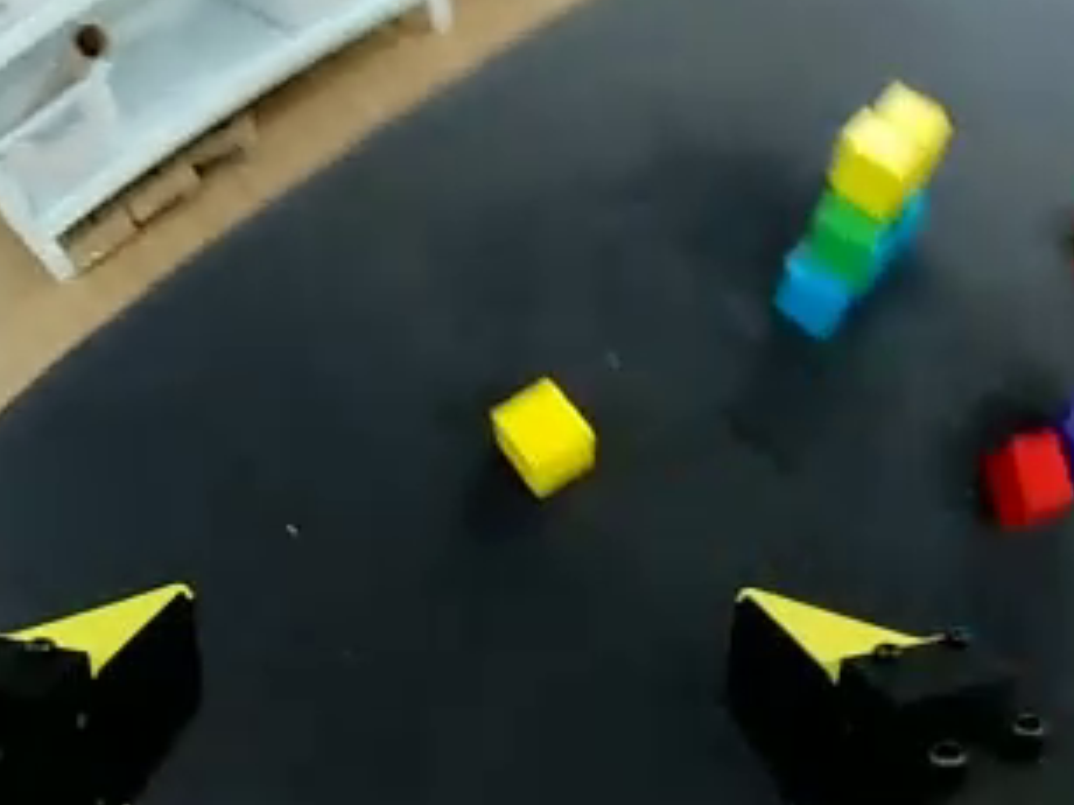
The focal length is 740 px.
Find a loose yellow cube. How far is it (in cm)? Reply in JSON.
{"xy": [537, 432], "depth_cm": 30.1}
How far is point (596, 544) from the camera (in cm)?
29.9
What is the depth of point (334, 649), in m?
0.290
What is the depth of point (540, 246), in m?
0.393
